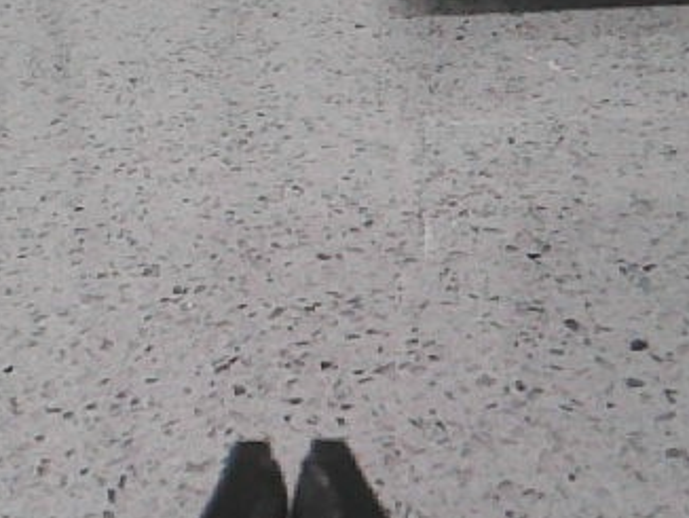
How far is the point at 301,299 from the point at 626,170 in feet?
0.285

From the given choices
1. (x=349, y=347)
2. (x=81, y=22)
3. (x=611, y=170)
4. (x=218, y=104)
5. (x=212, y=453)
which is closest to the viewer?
(x=212, y=453)

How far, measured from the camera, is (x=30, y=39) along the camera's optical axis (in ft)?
1.050

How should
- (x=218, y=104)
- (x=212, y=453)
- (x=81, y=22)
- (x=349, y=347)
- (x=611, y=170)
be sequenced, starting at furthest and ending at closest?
(x=81, y=22), (x=218, y=104), (x=611, y=170), (x=349, y=347), (x=212, y=453)

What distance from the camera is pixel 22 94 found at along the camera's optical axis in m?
0.290

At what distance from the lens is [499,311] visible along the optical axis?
209mm

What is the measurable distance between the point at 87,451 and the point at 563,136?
142mm

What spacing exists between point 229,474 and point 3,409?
10.4 cm

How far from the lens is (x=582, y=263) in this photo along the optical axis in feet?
0.725

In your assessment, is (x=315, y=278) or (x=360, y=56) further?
(x=360, y=56)

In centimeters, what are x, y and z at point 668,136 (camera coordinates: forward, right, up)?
(25.9, 7.9, 3.0)

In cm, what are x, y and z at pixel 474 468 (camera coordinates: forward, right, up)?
(17.8, 2.2, -3.5)

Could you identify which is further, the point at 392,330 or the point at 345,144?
the point at 345,144

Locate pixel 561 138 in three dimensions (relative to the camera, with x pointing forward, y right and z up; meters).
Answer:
(0.261, 0.054, 0.030)

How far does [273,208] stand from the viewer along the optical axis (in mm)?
241

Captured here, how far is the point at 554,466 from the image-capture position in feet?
0.584

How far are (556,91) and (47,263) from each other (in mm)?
140

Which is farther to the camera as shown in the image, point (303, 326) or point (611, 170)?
point (611, 170)

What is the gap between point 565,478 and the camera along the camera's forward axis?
176mm

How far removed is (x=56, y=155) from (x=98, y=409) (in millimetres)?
95

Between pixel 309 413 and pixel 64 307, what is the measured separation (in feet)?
0.198

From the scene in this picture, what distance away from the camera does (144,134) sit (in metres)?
0.271

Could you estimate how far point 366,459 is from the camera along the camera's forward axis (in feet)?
0.590
